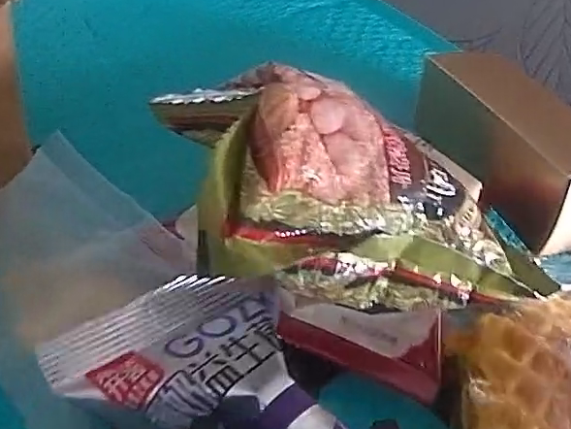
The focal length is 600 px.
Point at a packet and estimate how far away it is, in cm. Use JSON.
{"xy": [320, 196], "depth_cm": 11.8}
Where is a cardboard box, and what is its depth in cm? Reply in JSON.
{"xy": [557, 179], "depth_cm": 18.2}
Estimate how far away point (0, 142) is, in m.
0.16
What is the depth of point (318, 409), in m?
0.13
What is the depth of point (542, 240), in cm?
19.6
